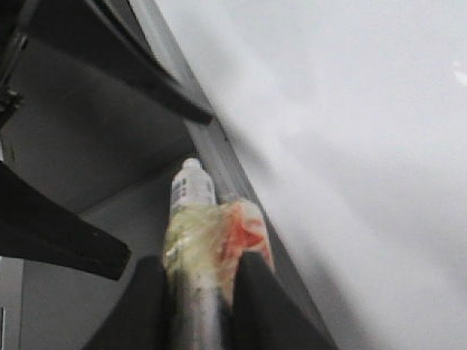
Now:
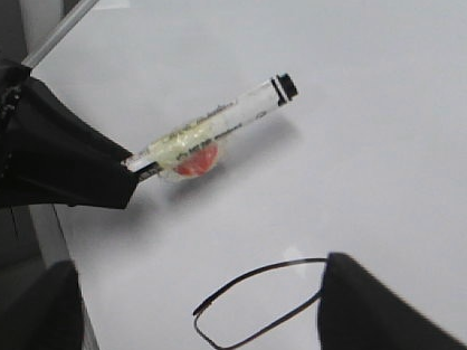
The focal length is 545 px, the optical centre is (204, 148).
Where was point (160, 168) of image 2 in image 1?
moved
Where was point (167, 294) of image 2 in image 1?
[329, 105]
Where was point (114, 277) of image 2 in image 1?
[258, 102]
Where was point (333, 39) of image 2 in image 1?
out of view
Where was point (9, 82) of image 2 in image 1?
moved
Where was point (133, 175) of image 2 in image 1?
moved
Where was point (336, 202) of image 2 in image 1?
out of view
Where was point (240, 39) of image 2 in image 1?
out of view
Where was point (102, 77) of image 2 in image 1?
out of view
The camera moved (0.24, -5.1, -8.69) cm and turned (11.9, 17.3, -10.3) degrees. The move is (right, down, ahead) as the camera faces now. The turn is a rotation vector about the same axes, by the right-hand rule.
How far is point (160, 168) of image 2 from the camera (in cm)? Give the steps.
Match in image 1: it moved, so can't triangulate
Depth by eye ~ 28.5 cm
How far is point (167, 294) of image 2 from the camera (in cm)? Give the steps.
Match in image 1: (329, 105)
Lens distortion: small
Corrected for the turn = (329, 105) rotated by (-11.9, -17.3, 10.3) degrees = (158, 227)
Parallax in y = 227 - 294 = -67 px
Pixels from centre = 227 - 148 = 79 px
Depth = (focal length * move down - pixels from centre * move ahead) / parallax = (545 * (-5.1) - 79 * (-8.69)) / (-67) = (-2779.5 - (-686.51)) / (-67) = -2092.99 / (-67) = 31.2 cm
